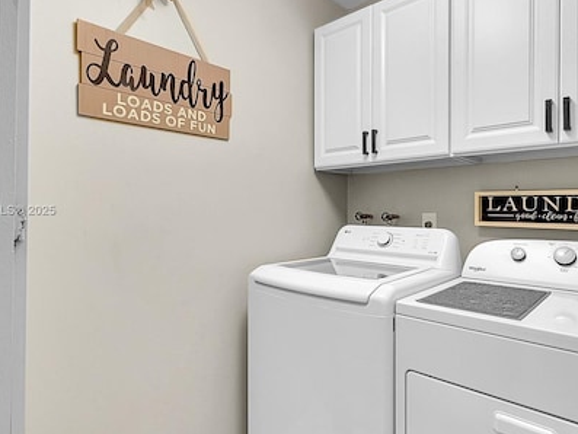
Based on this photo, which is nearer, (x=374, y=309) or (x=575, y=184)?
(x=374, y=309)

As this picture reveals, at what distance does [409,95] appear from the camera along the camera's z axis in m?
1.76

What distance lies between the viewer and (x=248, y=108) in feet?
6.19

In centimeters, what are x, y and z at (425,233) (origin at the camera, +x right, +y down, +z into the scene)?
(65, 8, 178)

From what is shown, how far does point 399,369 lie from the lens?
1.20 m

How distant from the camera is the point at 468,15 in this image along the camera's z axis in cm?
155

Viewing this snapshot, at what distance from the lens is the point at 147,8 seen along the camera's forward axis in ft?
5.08

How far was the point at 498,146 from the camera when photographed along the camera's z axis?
147 cm

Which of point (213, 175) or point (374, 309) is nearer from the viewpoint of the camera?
point (374, 309)

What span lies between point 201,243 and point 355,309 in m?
0.77

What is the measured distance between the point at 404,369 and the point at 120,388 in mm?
1024

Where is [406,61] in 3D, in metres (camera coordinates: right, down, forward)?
(0.56, -0.72, 1.76)

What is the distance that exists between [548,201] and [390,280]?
865 mm

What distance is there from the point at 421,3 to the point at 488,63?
45cm

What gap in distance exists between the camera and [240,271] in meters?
1.88

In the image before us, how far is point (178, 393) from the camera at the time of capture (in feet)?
5.50

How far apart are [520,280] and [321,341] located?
82 centimetres

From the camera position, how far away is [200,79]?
1691 millimetres

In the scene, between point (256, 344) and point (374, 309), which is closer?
point (374, 309)

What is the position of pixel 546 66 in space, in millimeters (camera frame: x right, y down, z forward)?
(956, -558, 1340)

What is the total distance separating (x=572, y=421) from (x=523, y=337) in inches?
8.2
